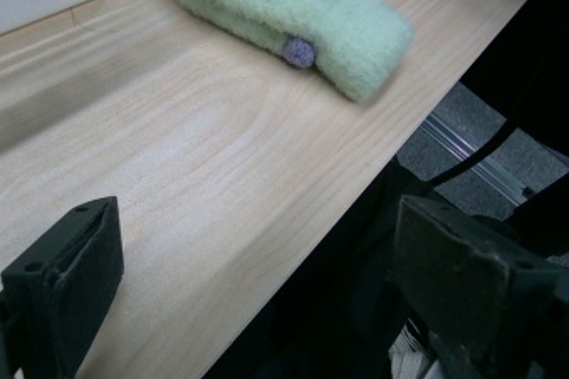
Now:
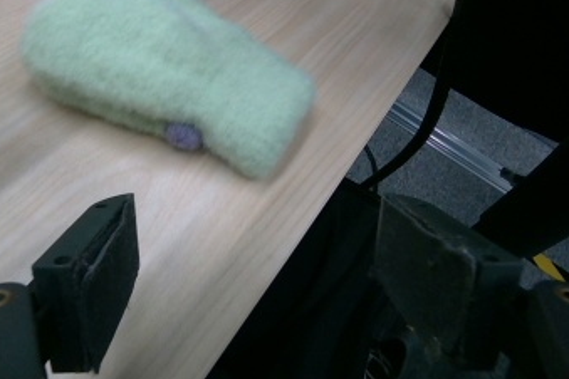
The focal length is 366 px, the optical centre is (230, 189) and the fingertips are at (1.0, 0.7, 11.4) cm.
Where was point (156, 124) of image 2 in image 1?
[278, 40]
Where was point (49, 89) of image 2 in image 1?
out of view
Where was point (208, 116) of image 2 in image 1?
[329, 35]
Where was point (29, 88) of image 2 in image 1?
out of view
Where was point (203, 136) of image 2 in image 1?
[319, 54]
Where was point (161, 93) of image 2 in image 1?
[292, 8]
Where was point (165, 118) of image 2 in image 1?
[291, 32]
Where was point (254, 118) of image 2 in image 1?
[365, 43]
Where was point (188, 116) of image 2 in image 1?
[312, 32]
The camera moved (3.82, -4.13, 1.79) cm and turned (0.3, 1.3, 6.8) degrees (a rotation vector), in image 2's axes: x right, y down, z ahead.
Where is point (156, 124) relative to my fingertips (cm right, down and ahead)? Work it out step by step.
In image 1: (278, 40)
Lens distortion: small
With the camera's turn undone = (278, 40) rotated by (-0.3, -1.3, -6.8) degrees = (252, 38)
Shift in x = 252 - 156 = 96 px
Pixels from centre = 252 - 230 = 22 px
Depth = (focal length · move right - pixels from centre · move ahead) / shift = (366 · 3.82 - 22 · 1.79) / 96 = (1398.12 - 39.38) / 96 = 1358.74 / 96 = 14.2 cm
Right of the camera = (x - centre x) · depth / focal length = (156 - 230) · 14.2 / 366 = -2.9 cm
Down from the camera = (y - centre y) · depth / focal length = (124 - 189) · 14.2 / 366 = -2.5 cm
From the fingertips = (right, down, depth) - fingertips = (-2.9, -2.5, 14.2) - (1.0, 0.7, 11.4) = (-3.9, -3.2, 2.8) cm
Would the fingertips close on that exact spot? no
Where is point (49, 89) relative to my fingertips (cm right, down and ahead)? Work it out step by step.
In image 1: out of view, so can't triangulate
Depth ≈ 14.0 cm
Right of the camera = (x - centre x) · depth / focal length = (49 - 230) · 14.0 / 366 = -6.9 cm
Down from the camera = (y - centre y) · depth / focal length = (89 - 189) · 14.0 / 366 = -3.8 cm
From the fingertips = (right, down, depth) - fingertips = (-6.9, -3.8, 14.0) - (1.0, 0.7, 11.4) = (-7.9, -4.5, 2.6) cm
Would the fingertips close on that exact spot? no
